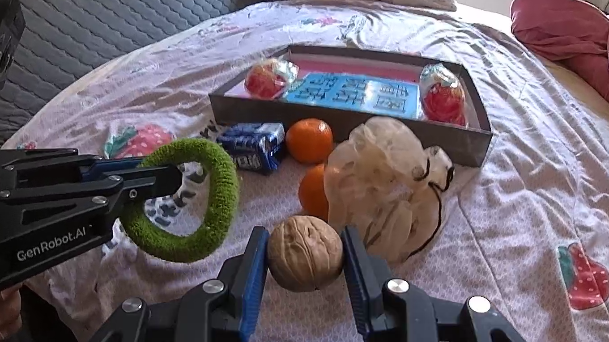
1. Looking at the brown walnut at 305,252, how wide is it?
3.0 cm.
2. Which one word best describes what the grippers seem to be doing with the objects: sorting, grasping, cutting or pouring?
Grasping
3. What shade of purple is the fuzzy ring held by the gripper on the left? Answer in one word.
Green
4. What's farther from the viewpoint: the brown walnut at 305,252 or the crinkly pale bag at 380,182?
The crinkly pale bag.
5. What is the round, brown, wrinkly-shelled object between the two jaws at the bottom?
A walnut
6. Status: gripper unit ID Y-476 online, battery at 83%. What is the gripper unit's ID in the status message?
The gripper unit's ID is Y-476.
